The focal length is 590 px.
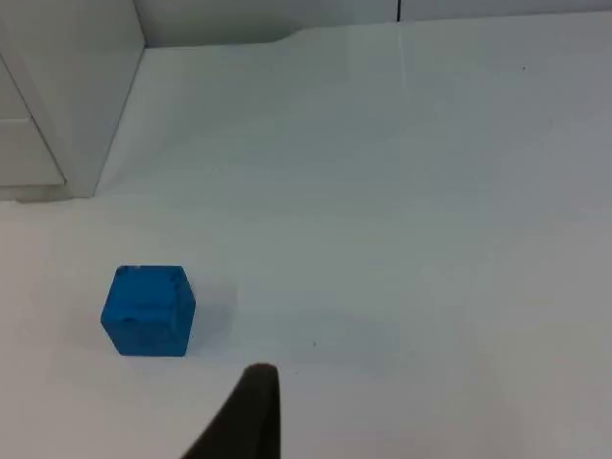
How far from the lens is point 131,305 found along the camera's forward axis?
0.42 metres

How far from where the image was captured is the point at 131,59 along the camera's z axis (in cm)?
68.5

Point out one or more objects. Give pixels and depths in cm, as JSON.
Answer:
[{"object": "blue block", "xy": [148, 310], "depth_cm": 41.8}]

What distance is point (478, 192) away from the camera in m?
0.55

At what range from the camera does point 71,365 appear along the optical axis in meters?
0.45

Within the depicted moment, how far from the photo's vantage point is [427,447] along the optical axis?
0.39 meters

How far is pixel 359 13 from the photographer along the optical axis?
28.86 inches

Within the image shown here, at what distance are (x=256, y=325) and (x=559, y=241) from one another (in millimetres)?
264

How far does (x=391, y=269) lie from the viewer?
0.49 meters

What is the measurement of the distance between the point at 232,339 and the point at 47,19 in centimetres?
30.0

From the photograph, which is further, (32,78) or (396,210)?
(396,210)

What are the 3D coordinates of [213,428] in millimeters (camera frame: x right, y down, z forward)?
(-14, 30, 90)

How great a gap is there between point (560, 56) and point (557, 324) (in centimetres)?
36.6

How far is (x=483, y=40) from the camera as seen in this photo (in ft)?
2.33

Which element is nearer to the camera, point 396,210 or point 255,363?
point 255,363

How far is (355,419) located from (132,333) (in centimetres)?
16.9

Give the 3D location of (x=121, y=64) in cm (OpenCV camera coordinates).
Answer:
(-20.1, -17.9, 65.6)

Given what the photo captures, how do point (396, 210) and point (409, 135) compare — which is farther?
point (409, 135)
